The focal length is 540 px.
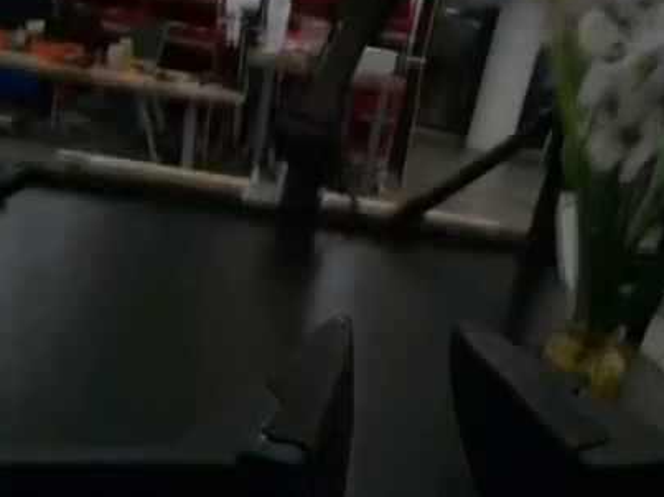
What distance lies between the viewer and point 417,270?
2.188 feet

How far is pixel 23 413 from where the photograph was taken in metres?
0.335

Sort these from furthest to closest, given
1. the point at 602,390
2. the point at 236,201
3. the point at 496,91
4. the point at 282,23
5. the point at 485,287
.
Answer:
the point at 496,91
the point at 282,23
the point at 236,201
the point at 485,287
the point at 602,390

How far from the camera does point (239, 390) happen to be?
39.0 centimetres

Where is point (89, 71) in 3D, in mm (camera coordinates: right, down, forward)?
(-1193, -876, 2688)

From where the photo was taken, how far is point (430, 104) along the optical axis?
5.386 metres

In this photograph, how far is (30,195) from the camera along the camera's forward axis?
0.676 m

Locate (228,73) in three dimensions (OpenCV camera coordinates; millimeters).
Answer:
(-561, -955, 2937)

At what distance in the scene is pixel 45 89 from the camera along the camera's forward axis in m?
4.386

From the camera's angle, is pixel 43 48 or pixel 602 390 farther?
pixel 43 48

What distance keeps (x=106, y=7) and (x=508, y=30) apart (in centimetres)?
371.3

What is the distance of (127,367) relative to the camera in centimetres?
39.4

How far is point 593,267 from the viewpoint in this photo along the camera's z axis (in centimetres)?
28.1

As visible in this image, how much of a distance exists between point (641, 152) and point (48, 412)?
1.185 ft

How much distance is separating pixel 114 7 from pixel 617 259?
167.80 inches

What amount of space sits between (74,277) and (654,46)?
48.5cm

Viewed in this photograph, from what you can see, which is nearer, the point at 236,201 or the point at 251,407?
the point at 251,407

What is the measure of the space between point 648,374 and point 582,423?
542mm

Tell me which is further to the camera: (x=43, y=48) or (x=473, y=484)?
(x=43, y=48)

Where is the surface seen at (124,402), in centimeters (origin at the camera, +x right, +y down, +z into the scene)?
(-13.7, 10.2, 35.8)

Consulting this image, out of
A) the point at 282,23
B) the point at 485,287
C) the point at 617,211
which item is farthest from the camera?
the point at 282,23

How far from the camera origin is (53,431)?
0.325 metres

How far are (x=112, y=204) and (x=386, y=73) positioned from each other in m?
2.406
